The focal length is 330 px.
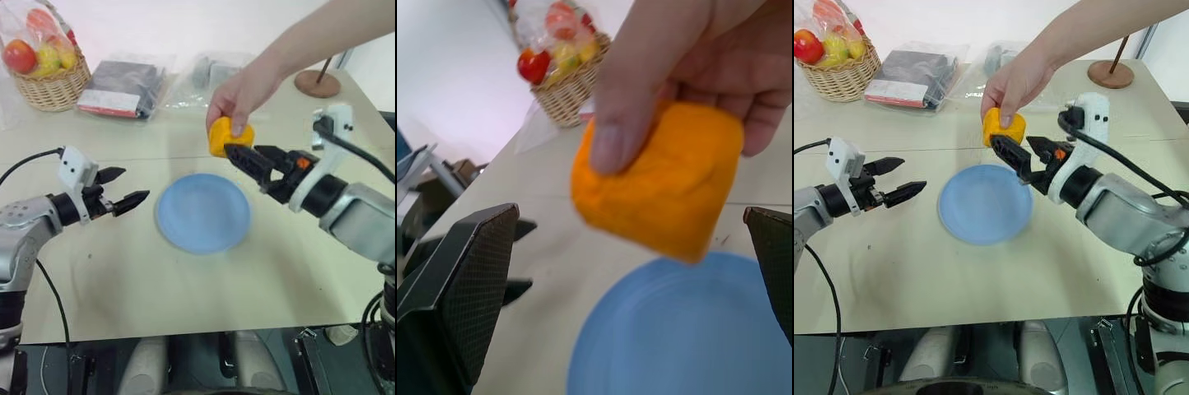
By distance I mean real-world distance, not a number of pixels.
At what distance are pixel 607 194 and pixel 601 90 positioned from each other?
0.119 feet

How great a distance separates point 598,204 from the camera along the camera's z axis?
0.12 meters

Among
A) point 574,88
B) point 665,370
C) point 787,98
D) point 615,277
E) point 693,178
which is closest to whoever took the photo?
point 693,178

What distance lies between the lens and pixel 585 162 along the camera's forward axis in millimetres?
124

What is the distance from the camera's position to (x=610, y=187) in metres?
0.12

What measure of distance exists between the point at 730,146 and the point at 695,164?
0.02 meters

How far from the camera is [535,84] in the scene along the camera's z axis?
684 millimetres

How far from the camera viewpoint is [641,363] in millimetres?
252

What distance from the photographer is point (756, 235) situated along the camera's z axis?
0.328ft

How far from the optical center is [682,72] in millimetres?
149

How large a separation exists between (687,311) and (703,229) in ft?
0.56

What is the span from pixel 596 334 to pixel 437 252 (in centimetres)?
24.1

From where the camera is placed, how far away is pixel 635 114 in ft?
0.35

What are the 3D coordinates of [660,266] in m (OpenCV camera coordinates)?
(0.059, 0.062, 0.290)

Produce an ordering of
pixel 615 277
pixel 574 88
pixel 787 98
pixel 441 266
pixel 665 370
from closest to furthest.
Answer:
pixel 441 266 < pixel 787 98 < pixel 665 370 < pixel 615 277 < pixel 574 88

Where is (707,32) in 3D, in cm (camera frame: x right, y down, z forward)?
(3.7, -5.4, 10.7)

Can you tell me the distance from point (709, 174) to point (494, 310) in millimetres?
80

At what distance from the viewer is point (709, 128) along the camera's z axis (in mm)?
117

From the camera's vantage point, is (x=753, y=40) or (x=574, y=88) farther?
(x=574, y=88)

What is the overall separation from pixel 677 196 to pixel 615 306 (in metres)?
0.21

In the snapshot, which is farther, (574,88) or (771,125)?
(574,88)

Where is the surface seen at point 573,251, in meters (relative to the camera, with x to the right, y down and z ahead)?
(-0.025, 0.064, 0.385)
